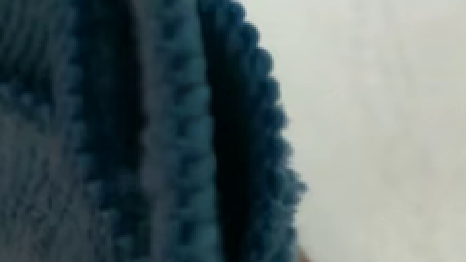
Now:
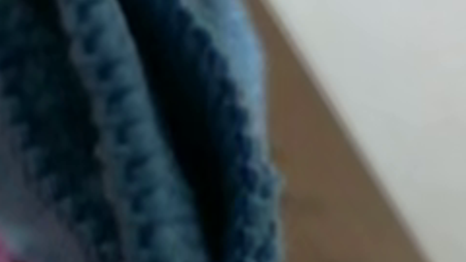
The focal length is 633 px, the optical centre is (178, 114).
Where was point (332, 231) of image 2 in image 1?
hidden
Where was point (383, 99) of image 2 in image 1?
hidden
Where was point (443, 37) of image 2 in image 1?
[270, 8]
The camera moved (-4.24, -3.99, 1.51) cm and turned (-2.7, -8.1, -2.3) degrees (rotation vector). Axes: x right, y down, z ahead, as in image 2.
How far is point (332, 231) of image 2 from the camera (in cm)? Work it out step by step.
Match in image 1: hidden, so can't triangulate
Estimated depth ≈ 49.2 cm
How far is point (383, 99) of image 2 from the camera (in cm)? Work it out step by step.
Match in image 1: hidden, so can't triangulate
Estimated depth ≈ 47.0 cm
